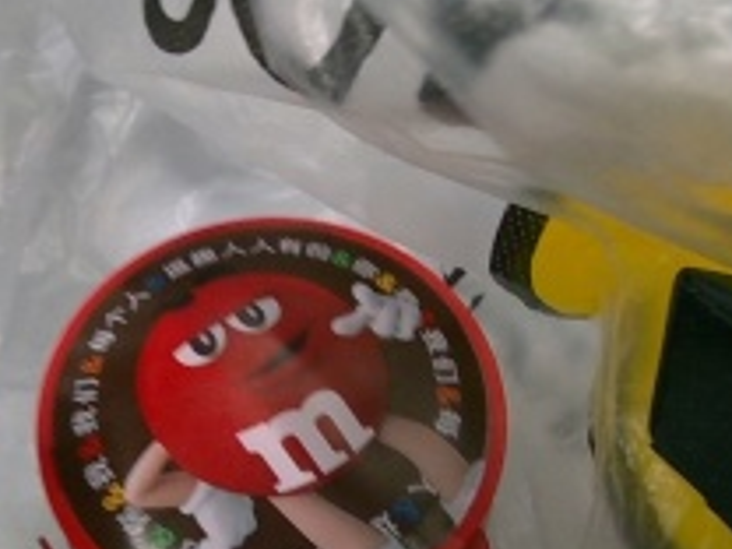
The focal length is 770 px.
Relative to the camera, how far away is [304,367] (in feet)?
0.347

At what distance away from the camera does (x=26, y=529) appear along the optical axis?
0.163 meters

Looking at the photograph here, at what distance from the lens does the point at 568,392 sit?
0.193 metres

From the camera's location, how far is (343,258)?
0.120 m

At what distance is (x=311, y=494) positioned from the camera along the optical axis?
0.315 ft

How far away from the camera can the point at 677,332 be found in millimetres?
89

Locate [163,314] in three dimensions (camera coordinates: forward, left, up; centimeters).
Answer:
(11.0, 3.0, -0.6)

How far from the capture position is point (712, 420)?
85 millimetres

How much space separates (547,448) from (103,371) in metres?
0.115

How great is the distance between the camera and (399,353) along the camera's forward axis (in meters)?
0.109

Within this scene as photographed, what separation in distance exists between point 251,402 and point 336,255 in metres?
0.029

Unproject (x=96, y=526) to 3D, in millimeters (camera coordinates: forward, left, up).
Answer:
(93, 34, -32)

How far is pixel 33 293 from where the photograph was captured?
19.9 cm

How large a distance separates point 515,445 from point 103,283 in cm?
10.9

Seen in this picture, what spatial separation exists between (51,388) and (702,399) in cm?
8.0

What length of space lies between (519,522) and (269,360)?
94 mm

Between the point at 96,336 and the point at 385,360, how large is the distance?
0.042m

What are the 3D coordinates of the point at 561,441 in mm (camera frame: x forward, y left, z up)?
(187, -43, -38)
